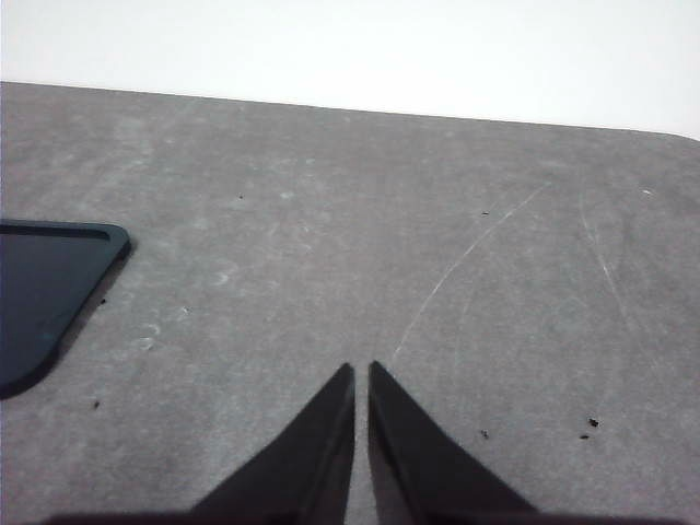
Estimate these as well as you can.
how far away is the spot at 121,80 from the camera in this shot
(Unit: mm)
roughly 677 mm
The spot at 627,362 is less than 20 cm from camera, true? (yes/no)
no
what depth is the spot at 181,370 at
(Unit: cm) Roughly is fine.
roughly 27 cm
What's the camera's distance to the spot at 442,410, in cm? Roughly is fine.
roughly 26 cm
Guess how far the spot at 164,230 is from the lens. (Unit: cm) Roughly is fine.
roughly 39 cm
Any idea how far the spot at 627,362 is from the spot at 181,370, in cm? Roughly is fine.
roughly 27 cm
